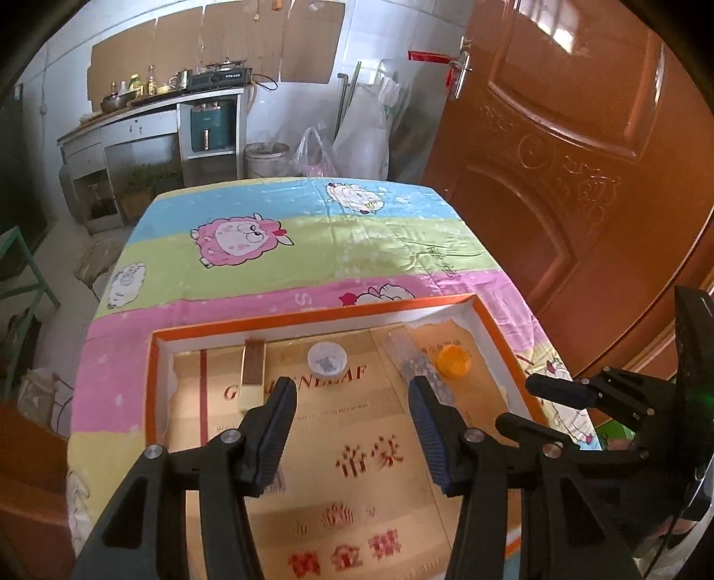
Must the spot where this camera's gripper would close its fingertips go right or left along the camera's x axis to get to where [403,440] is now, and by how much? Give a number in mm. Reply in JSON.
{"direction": "right", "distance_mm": 36}

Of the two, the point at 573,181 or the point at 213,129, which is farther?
the point at 213,129

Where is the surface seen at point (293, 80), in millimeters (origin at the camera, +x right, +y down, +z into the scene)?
(-391, -1476, 1249)

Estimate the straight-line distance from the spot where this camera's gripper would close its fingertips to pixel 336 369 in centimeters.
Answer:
7.7

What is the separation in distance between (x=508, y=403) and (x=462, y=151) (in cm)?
76.9

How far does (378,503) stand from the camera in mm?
152

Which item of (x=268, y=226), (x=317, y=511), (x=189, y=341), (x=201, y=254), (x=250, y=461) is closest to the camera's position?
(x=250, y=461)

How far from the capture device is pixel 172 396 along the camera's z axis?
0.564 feet

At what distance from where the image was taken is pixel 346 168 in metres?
1.22

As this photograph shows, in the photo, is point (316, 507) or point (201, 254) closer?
point (316, 507)

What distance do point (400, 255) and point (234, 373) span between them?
0.23 meters

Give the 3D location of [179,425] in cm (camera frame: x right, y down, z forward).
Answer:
(-12.8, 8.3, 15.7)

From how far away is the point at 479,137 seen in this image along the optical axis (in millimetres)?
608

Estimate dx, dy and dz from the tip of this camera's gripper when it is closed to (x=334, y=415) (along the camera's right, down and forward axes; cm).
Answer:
(-1.4, 4.0, 5.9)

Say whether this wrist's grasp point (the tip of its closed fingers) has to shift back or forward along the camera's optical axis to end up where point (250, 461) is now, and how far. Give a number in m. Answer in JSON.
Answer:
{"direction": "back", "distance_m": 0.062}

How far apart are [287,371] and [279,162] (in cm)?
148.7

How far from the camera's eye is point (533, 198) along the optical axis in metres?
0.50

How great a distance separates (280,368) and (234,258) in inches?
5.91

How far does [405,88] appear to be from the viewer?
1.18 meters

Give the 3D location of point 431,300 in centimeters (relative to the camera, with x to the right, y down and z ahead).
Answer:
(7.0, -1.0, 24.5)

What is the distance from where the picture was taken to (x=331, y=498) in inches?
5.88

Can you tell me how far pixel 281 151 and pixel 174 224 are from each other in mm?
1471

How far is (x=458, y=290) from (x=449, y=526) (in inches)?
10.02

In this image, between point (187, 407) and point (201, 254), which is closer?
point (187, 407)

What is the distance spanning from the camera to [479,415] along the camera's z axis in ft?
0.68

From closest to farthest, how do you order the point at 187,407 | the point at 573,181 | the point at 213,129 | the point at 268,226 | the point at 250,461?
the point at 250,461
the point at 187,407
the point at 268,226
the point at 573,181
the point at 213,129

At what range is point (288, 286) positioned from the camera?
27.0 centimetres
